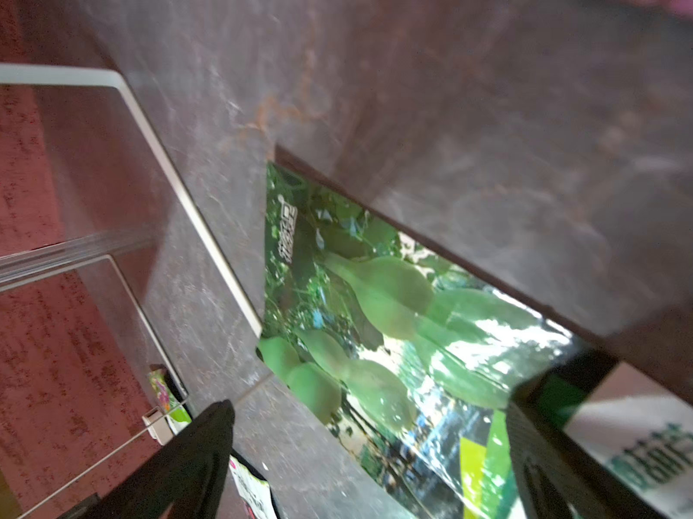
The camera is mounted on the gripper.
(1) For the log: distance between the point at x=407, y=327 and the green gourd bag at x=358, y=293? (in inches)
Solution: 0.9 inches
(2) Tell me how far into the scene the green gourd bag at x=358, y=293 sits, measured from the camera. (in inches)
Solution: 4.6 inches
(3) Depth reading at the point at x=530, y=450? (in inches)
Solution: 3.1 inches
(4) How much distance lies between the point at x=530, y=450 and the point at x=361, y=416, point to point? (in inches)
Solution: 3.1 inches
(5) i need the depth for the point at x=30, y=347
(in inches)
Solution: 25.3 inches
